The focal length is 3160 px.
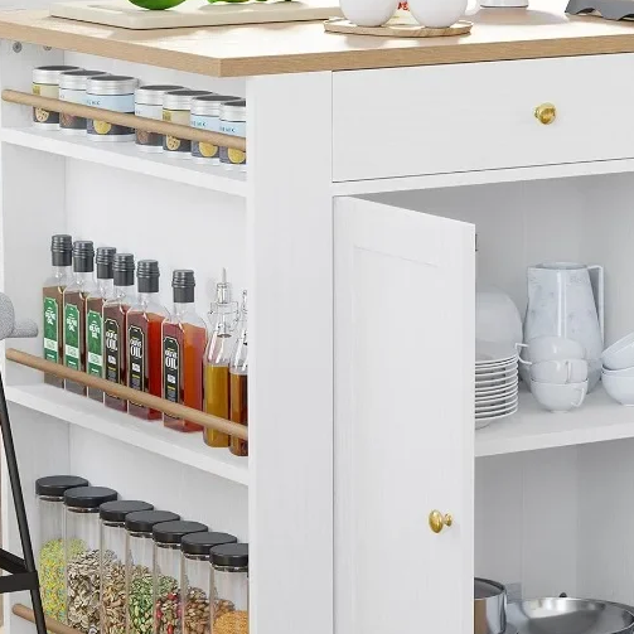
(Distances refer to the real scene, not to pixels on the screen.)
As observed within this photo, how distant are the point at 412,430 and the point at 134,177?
1.05 meters

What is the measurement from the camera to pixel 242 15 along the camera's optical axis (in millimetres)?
4830

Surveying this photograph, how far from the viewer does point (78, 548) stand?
5097 millimetres

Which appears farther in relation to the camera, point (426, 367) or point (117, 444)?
point (117, 444)

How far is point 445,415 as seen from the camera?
4.06 meters

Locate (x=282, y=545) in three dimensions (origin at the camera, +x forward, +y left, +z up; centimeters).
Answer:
(435, 5, -31)

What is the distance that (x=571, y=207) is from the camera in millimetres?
5139

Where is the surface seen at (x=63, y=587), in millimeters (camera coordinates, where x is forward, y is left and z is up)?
(5144, 411, -440)

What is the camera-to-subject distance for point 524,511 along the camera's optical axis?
204 inches

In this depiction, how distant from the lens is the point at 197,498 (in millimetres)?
4953

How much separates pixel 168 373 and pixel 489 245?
65 centimetres

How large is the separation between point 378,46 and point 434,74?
89 millimetres

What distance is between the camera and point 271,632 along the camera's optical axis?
4.36 metres

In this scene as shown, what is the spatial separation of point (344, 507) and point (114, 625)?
0.70 metres

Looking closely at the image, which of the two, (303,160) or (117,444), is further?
(117,444)

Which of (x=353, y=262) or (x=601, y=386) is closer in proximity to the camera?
(x=353, y=262)

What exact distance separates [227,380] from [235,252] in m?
0.27

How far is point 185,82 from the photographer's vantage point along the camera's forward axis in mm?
4832

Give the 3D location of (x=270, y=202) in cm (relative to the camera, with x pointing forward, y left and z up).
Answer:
(421, 6, 15)

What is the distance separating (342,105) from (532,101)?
356 mm

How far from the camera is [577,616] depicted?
5.16m
